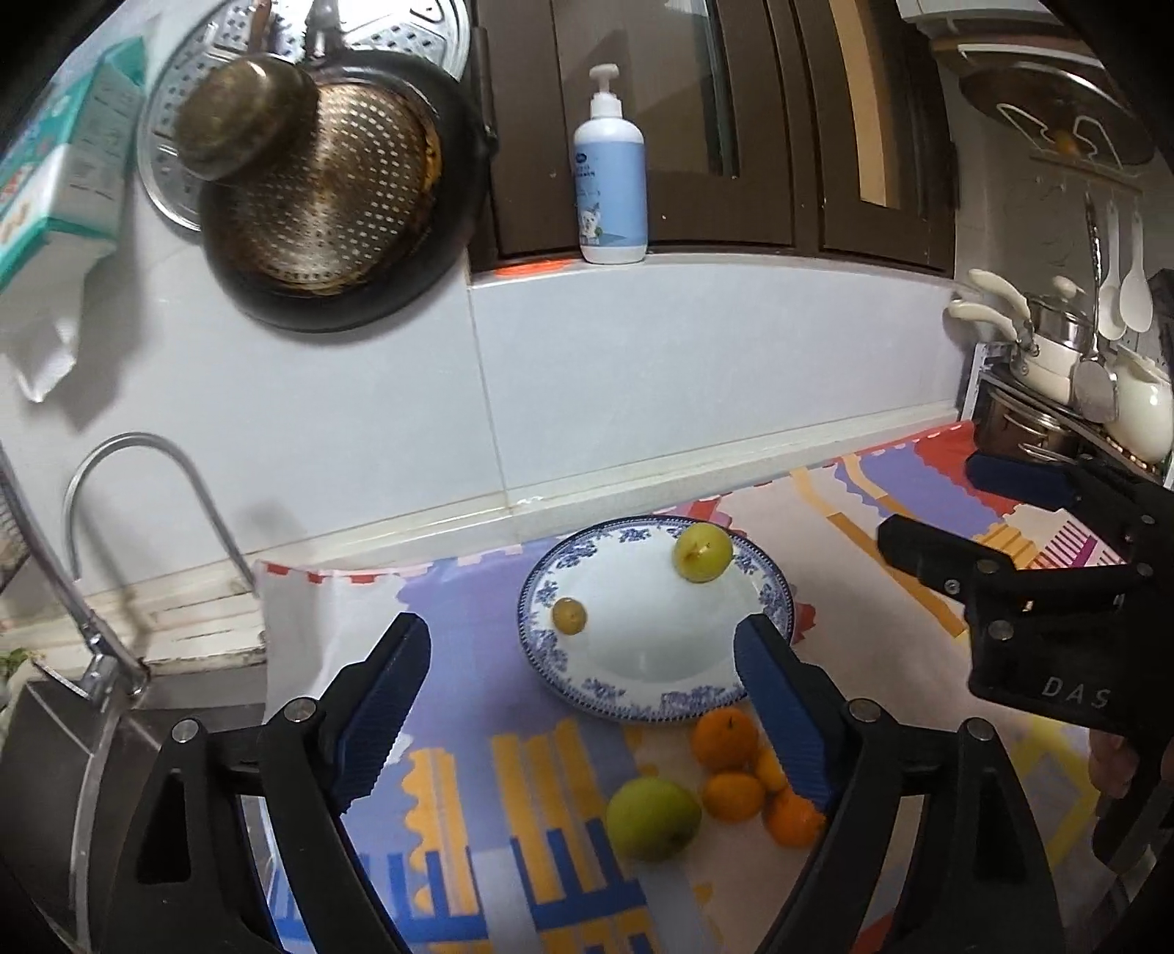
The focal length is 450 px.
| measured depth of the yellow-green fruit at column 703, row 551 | 346 mm |
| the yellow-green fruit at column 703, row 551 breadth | 51 mm |
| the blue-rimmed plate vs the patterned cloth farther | the blue-rimmed plate |
